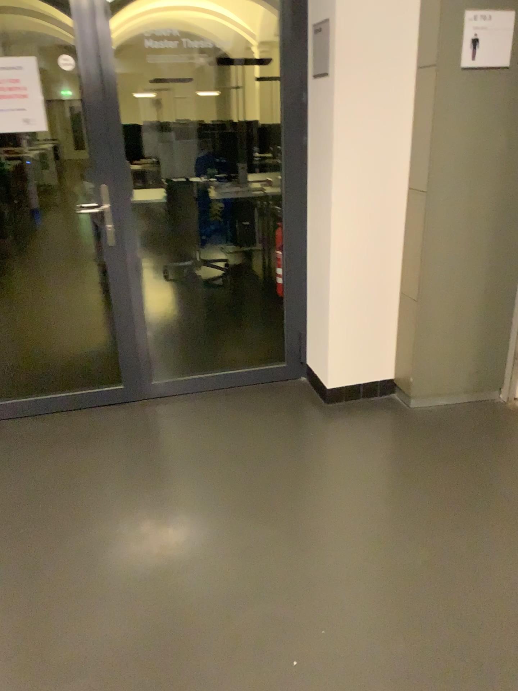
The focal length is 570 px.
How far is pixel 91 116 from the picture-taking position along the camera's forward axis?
2533 mm

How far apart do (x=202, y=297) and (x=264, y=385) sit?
1509 millimetres

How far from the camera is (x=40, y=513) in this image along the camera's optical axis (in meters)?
2.19

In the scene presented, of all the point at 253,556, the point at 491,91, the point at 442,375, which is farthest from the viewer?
the point at 442,375

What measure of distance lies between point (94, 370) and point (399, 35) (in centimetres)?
231

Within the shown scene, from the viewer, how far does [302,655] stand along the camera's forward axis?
1.60 m

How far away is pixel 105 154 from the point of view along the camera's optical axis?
2.61 metres

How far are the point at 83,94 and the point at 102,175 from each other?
1.14ft

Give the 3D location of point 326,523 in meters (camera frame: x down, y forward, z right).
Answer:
(0.68, 2.08, 0.25)

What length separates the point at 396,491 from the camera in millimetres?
2238

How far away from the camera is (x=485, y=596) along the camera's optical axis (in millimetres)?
1762

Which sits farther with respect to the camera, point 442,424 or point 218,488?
point 442,424

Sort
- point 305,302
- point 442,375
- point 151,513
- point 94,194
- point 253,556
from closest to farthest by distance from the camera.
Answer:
point 253,556 < point 151,513 < point 94,194 < point 442,375 < point 305,302

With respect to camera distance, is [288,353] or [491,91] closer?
[491,91]

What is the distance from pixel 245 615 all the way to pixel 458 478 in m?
1.06

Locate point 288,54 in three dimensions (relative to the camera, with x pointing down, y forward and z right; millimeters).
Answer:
(-1345, 2701, 146)

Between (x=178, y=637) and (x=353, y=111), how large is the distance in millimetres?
2121

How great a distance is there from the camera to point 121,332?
9.62 feet

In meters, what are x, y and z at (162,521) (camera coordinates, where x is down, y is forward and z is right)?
(0.68, 2.13, -0.36)

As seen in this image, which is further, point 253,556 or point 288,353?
point 288,353

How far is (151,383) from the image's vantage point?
306cm

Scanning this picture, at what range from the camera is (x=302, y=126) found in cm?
277

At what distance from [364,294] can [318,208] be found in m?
0.50
